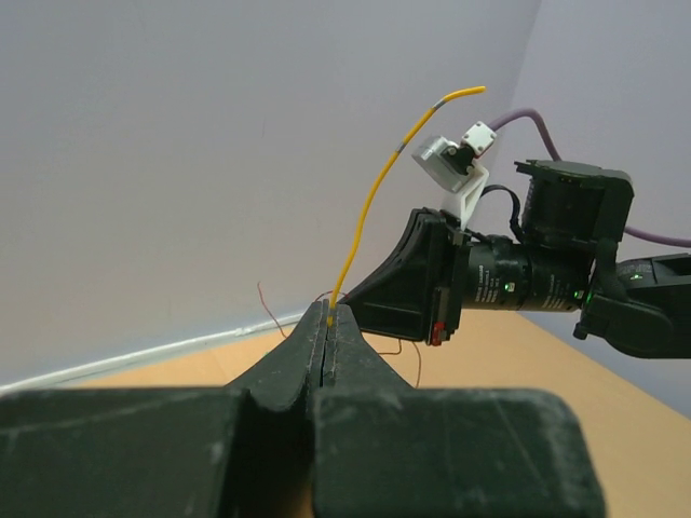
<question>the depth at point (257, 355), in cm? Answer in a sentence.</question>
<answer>Its depth is about 65.5 cm.</answer>
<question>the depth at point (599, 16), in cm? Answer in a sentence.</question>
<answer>Its depth is about 69.1 cm.</answer>
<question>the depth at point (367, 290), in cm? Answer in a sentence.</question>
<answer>Its depth is about 34.0 cm.</answer>
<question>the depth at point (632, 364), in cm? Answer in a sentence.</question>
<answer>Its depth is about 72.7 cm.</answer>
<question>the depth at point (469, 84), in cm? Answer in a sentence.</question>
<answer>Its depth is about 75.5 cm.</answer>
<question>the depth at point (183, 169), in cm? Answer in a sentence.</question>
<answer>Its depth is about 54.0 cm.</answer>
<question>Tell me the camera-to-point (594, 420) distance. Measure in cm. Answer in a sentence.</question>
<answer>Its depth is about 62.9 cm.</answer>
